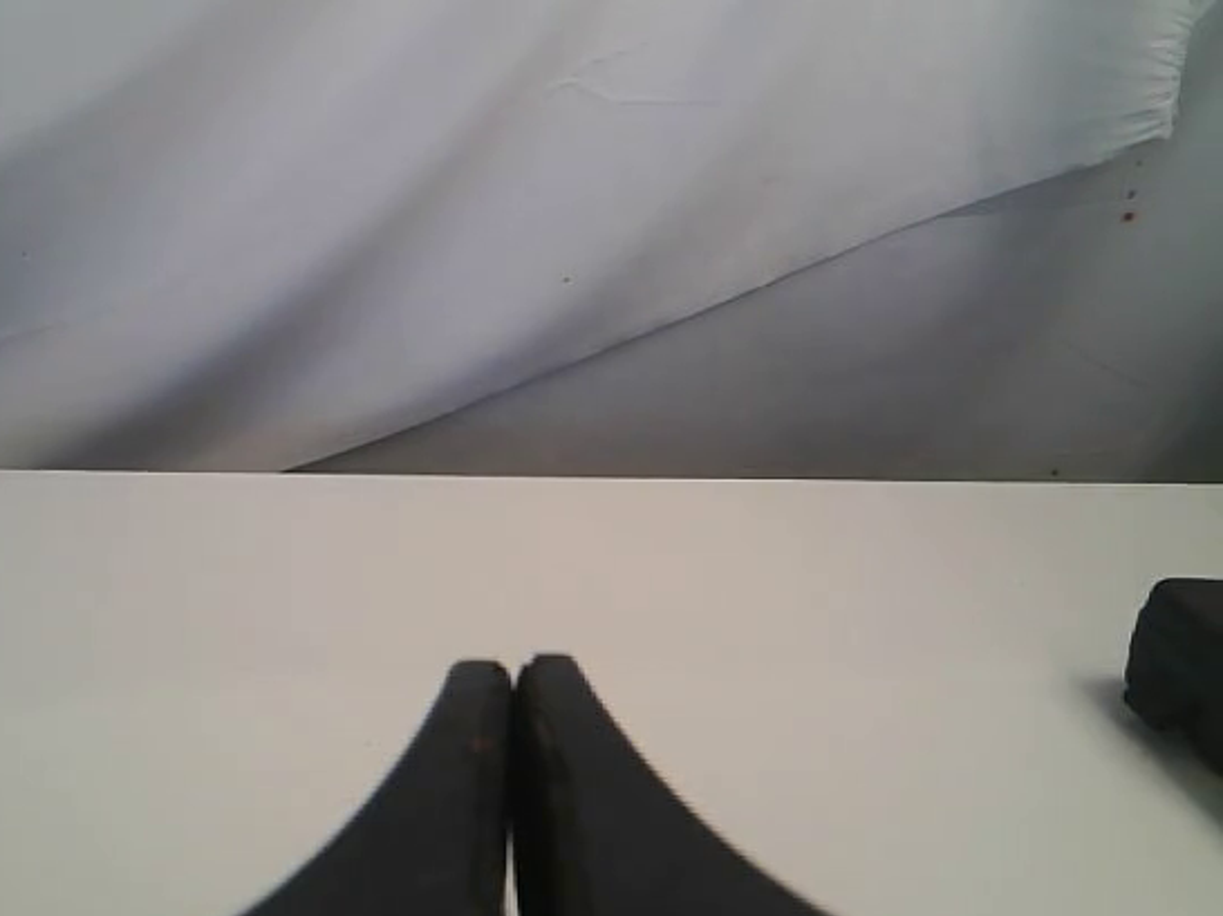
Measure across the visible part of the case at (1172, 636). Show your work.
Actual size ≈ 6.8 cm
Edges: (1172, 578), (1172, 737)
Size in pixels = 737 - 578 = 159 px
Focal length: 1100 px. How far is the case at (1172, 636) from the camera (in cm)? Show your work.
Depth = focal length · actual size / size in pixels = 1100 · 6.8 / 159 = 47.0 cm
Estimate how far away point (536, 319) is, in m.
0.910
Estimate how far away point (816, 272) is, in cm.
93.8
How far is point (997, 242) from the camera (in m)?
0.952
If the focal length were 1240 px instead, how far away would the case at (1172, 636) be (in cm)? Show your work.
Depth = focal length · actual size / size in pixels = 1240 · 6.8 / 159 = 53.0 cm
